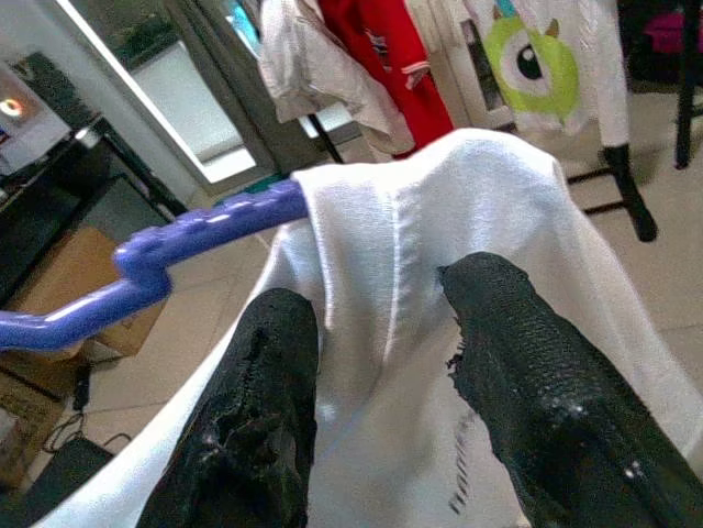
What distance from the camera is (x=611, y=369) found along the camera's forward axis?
6.3 centimetres

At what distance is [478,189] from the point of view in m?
0.108

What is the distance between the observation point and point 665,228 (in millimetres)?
964

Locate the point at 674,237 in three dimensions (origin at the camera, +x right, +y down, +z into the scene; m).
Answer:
(0.687, -0.046, 0.940)

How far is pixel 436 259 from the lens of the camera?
0.105m

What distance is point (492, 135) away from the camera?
0.107m

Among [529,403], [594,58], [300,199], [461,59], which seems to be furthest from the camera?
[461,59]

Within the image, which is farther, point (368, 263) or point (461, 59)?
point (461, 59)

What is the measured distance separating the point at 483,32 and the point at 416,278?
969 mm

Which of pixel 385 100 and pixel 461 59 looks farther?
pixel 461 59

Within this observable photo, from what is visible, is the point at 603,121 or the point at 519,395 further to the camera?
the point at 603,121

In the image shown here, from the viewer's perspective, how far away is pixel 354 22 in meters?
0.885

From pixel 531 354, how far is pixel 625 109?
1000 millimetres

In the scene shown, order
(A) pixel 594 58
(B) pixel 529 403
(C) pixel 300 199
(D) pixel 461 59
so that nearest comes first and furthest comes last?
(B) pixel 529 403 → (C) pixel 300 199 → (A) pixel 594 58 → (D) pixel 461 59

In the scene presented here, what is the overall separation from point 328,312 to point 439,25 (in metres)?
1.317

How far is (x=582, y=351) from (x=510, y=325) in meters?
0.011

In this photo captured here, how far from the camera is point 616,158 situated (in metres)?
1.022

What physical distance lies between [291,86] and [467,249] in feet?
2.873

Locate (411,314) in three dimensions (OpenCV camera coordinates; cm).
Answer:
(1.4, 1.3, 10.6)

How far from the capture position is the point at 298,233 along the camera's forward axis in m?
0.099

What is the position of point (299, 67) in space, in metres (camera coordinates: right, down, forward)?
(-0.104, -0.375, 0.871)

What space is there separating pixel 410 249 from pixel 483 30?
967mm

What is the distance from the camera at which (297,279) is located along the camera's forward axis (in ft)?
0.335
